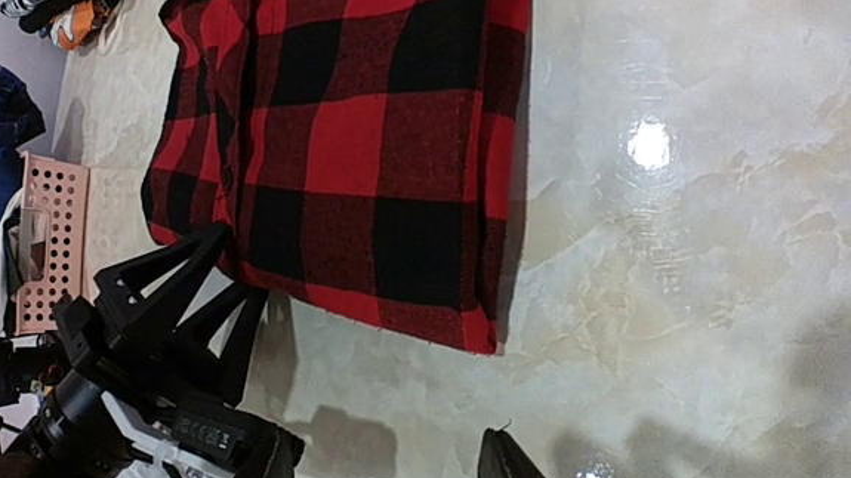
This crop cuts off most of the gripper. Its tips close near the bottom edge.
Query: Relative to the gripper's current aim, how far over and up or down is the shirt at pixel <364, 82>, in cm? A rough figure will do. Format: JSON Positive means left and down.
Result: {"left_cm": 1, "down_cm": -4}
